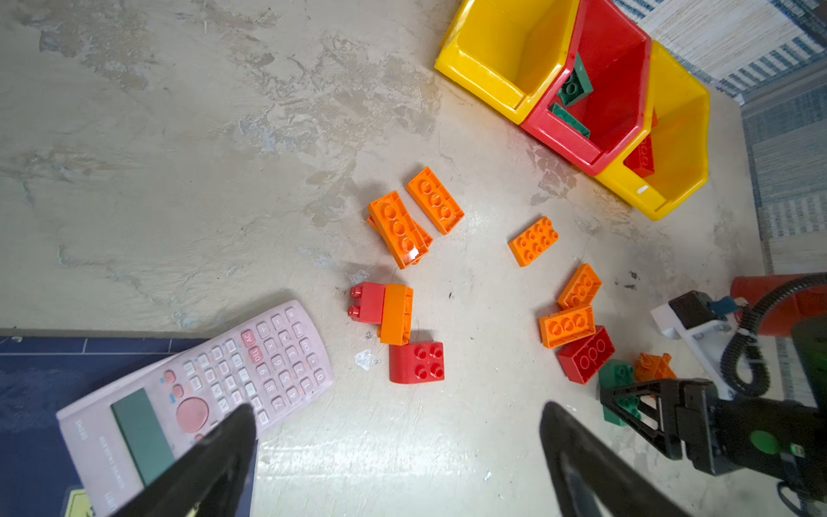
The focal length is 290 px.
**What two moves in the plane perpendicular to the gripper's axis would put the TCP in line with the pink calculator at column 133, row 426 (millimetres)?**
The alignment correction needed for the pink calculator at column 133, row 426 in the gripper frame is 167 millimetres left and 90 millimetres down.

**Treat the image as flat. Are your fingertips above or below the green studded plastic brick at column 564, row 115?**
The fingertips appear below the green studded plastic brick at column 564, row 115 in the image.

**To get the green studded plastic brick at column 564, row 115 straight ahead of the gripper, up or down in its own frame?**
To aim directly at the green studded plastic brick at column 564, row 115, the end effector must shift, in its own frame, up.

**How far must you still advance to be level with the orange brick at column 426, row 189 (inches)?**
Depth-wise, along the approach, the orange brick at column 426, row 189 lies in front of the fingers by 9.4 inches.

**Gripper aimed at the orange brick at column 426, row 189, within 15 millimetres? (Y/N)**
N

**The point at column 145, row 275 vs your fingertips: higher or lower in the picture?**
The point at column 145, row 275 is higher in the picture.

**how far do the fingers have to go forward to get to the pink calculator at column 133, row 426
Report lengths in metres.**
The along-axis distance from the fingertips to the pink calculator at column 133, row 426 works out to 0.059 metres.

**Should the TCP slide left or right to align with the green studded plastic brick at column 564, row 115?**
The green studded plastic brick at column 564, row 115 is positioned to the gripper's right.

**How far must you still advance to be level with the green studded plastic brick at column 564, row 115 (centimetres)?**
Measured along the approach axis, the fingertips are short of the green studded plastic brick at column 564, row 115 by 34.3 centimetres.

